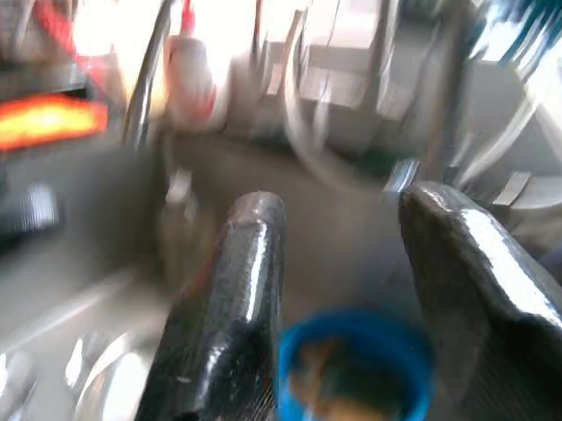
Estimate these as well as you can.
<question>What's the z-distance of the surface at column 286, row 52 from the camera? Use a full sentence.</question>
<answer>The camera is separated from the surface at column 286, row 52 by 422 millimeters.</answer>
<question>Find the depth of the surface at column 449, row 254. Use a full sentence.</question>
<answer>The surface at column 449, row 254 lies at roughly 68 millimeters from the camera.</answer>
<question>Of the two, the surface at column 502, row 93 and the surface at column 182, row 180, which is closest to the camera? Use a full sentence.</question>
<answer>Comparing the surface at column 502, row 93 with the surface at column 182, row 180, the nearer to the camera is the surface at column 502, row 93.</answer>
